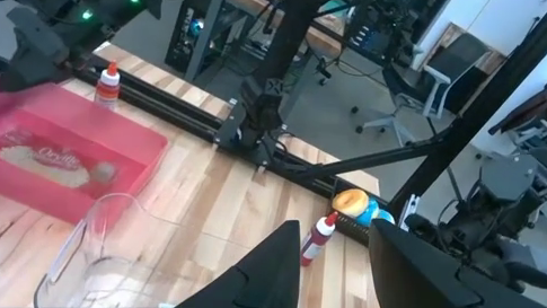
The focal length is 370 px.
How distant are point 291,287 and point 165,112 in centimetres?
74.1

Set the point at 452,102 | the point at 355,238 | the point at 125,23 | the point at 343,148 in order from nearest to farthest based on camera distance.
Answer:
the point at 125,23, the point at 355,238, the point at 343,148, the point at 452,102

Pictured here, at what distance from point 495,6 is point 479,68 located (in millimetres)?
622

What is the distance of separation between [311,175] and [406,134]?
2.77 meters

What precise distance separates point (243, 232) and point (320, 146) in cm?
211.7

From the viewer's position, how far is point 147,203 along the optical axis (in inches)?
23.28

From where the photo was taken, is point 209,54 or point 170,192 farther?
point 209,54

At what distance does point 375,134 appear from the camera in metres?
3.27

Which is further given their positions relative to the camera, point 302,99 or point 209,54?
point 302,99

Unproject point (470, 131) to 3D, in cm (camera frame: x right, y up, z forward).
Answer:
(38.0, 4.4, 67.3)

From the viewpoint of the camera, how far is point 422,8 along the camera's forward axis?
141.60 inches

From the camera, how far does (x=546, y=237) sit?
3228 mm

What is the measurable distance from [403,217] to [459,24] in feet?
11.90

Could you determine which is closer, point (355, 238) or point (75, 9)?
point (75, 9)

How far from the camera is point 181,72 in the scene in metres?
2.77

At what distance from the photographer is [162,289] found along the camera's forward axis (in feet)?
1.61

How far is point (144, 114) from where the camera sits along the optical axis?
0.76m

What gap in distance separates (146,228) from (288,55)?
14.96 inches

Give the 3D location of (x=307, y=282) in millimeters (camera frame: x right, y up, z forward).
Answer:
(57, -215, 598)

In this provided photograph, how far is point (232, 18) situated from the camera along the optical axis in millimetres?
2686

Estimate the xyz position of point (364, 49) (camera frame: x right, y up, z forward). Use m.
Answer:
(0.567, 0.645, 2.242)

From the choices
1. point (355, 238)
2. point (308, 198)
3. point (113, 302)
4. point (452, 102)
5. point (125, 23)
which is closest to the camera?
point (113, 302)

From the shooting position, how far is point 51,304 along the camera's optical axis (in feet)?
1.39
